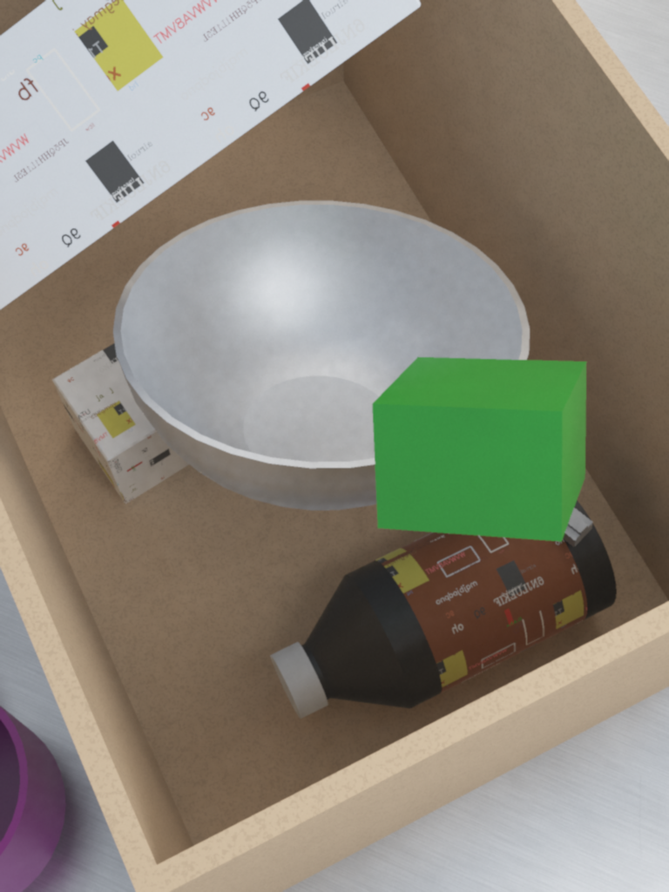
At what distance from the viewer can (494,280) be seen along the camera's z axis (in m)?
0.52

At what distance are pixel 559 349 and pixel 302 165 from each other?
0.629 feet

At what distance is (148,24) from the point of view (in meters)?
0.40

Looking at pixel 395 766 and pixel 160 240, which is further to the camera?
pixel 160 240

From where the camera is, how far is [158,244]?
656 mm

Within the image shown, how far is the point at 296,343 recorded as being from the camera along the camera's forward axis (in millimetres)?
568

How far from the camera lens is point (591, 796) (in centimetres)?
55.0

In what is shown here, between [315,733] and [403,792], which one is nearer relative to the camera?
[403,792]

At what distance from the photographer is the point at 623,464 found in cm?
56.4

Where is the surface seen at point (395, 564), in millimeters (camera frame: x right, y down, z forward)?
(26, 51, 530)

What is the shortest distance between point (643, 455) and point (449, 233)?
12.8cm

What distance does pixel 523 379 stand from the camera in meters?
0.40

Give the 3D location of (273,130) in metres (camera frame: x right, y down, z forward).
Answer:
(-0.034, -0.175, 0.685)

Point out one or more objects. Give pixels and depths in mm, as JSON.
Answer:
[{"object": "bowl", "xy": [301, 340], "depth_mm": 569}, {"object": "bottle", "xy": [442, 616], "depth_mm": 514}]

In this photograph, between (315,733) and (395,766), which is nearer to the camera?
(395,766)

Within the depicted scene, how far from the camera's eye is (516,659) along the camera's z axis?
22.48 inches

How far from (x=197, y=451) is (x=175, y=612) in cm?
14.8

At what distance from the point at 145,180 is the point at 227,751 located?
0.866ft
